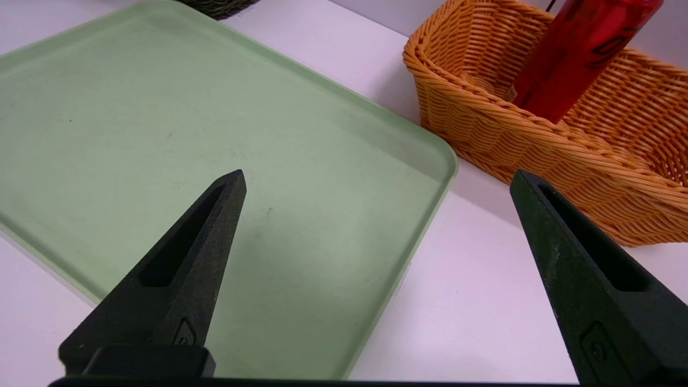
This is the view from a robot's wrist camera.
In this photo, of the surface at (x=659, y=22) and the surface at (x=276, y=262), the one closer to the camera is the surface at (x=276, y=262).
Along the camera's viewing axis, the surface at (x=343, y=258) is 25.1 cm out.
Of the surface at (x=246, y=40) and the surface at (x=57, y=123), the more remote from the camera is the surface at (x=246, y=40).
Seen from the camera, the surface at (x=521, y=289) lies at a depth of 26.1 cm.
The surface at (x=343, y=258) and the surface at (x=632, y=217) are 22.4 cm apart.
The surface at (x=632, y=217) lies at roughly 26.6 cm from the camera.
